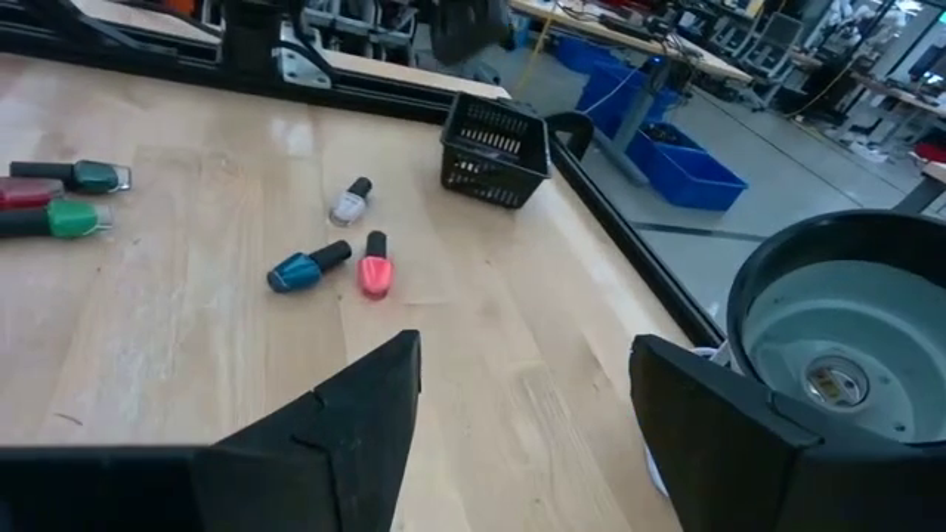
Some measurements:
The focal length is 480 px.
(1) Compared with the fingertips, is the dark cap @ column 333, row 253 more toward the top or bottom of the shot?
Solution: top
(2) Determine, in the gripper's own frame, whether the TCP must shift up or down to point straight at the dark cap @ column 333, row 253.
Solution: down
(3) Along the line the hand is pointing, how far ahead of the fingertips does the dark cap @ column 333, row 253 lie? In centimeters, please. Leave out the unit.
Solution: 22.5
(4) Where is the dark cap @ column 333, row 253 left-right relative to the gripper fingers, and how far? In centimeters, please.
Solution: 11.1 left
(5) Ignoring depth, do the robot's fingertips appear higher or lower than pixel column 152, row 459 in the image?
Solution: higher
